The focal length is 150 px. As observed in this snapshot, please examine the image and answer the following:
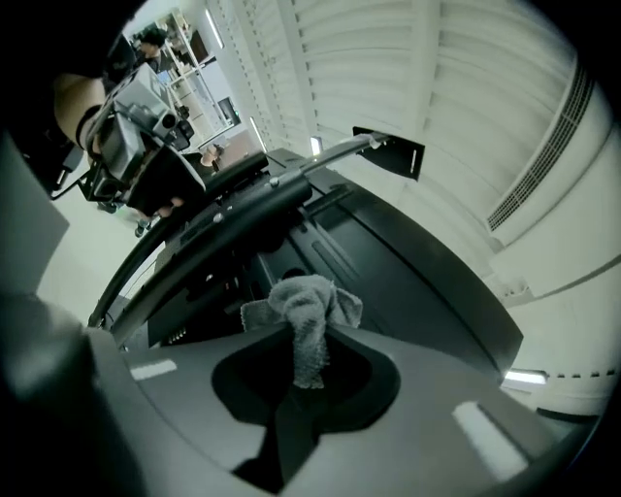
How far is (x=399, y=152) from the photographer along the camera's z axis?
334 mm

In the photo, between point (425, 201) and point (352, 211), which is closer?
point (352, 211)

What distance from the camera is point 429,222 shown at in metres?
1.429

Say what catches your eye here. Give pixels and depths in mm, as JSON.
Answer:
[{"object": "grey cloth", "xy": [305, 309], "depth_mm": 94}]

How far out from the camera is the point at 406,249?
0.816ft

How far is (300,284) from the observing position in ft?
0.345

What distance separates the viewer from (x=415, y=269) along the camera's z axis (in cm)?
22.4

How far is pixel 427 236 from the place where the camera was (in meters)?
0.265

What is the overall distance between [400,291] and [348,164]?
7.957 ft

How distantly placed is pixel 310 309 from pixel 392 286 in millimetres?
179

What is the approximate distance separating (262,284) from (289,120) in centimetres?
384.3

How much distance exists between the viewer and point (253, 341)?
2.55 inches

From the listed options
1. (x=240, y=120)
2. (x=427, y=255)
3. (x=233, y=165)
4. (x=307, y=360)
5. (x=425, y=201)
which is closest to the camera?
(x=307, y=360)

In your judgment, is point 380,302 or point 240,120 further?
point 240,120

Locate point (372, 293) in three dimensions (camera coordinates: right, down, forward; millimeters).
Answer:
(95, 71, 212)

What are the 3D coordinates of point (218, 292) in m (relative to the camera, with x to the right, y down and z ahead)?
(-0.172, 0.084, 0.242)

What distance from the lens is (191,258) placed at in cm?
17.0

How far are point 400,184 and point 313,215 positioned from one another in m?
1.695
